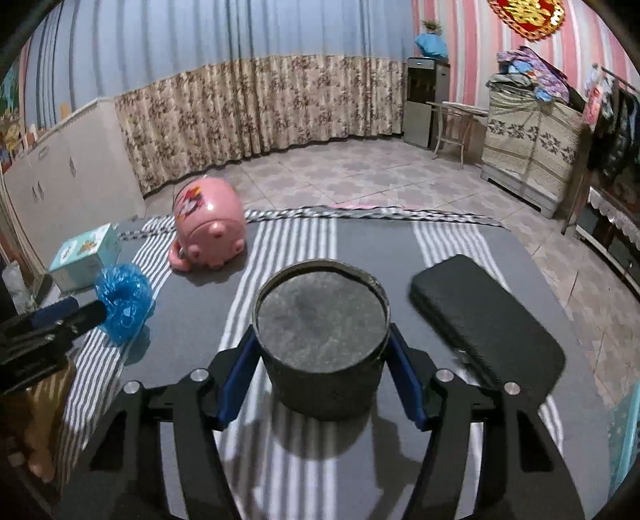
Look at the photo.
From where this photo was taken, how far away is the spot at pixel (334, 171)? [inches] Around 67.1 in.
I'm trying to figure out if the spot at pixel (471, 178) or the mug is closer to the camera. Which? No mug in view.
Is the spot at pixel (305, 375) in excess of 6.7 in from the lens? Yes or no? No.
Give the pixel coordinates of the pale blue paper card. Can't see any pale blue paper card.
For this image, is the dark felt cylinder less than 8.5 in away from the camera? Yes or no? Yes.
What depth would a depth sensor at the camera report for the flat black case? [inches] Around 6.1 in.
